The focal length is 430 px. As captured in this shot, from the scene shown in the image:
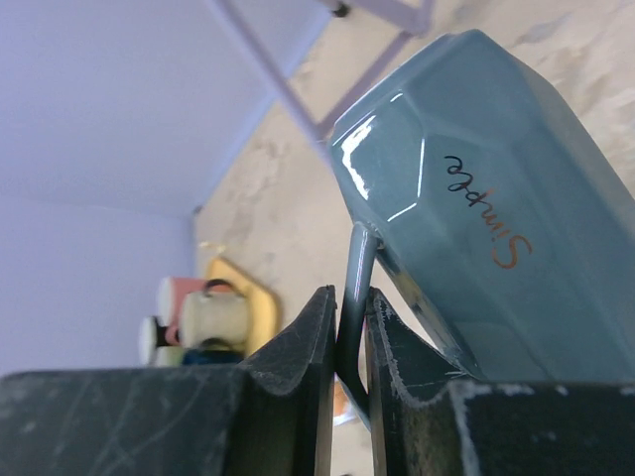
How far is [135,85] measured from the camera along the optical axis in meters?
0.688

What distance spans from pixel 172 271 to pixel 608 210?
3.256ft

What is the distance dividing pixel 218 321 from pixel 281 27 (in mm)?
436

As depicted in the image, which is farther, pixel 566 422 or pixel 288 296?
pixel 288 296

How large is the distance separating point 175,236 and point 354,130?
0.991 meters

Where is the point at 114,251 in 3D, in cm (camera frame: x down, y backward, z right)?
(2.9, -96.4, -43.3)

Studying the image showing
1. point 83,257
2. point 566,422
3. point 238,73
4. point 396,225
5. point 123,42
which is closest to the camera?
point 566,422

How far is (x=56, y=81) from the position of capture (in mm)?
664

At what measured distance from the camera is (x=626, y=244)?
0.348 feet

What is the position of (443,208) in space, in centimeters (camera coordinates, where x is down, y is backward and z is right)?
(-0.8, -10.9, 3.3)

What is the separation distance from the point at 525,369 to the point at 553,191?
0.154 ft

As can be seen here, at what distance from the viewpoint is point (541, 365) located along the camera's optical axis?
0.106 metres

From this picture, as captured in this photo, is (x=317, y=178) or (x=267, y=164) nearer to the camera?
(x=317, y=178)

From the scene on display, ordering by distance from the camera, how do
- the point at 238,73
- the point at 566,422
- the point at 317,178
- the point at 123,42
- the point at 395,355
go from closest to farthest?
1. the point at 566,422
2. the point at 395,355
3. the point at 317,178
4. the point at 123,42
5. the point at 238,73

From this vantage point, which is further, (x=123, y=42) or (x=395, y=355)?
(x=123, y=42)

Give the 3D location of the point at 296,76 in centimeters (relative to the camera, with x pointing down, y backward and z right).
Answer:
(-24.1, -65.1, -3.0)

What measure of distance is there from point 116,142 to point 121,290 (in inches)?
12.38

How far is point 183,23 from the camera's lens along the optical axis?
600 millimetres

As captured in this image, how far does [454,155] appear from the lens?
0.108 meters

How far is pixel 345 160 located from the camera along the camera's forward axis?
12.3 cm

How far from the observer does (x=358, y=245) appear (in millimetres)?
124

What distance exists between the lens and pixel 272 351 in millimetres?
94

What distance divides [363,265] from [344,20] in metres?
0.510
